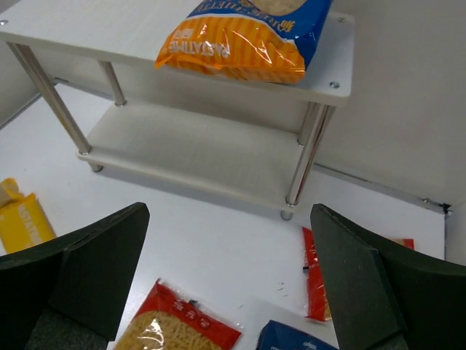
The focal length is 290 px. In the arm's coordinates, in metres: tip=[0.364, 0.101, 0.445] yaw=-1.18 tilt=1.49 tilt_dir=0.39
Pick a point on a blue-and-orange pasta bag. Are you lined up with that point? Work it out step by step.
Blue-and-orange pasta bag: at (264, 40)
Going straight down, the gripper lands at: (232, 325)
Error right in the picture ≈ 0.030 m
Error up in the picture ≈ 0.198 m
Picture right, in the arm's axes = (cos(yaw), sin(yaw)) = (cos(-1.18), sin(-1.18)) = (0.381, -0.925)
Picture up, in the arm's axes = (-sin(yaw), cos(yaw)) = (0.925, 0.381)
Move = error right × picture right + error up × picture up = 0.030 × (0.381, -0.925) + 0.198 × (0.925, 0.381) = (0.195, 0.048) m
New position = tip + move = (0.364, 0.101) + (0.195, 0.048) = (0.559, 0.149) m
Length of the move = √(0.195² + 0.048²) = 0.201 m
Lined up (within 0.02 m)? 0.201 ≥ 0.02, so no
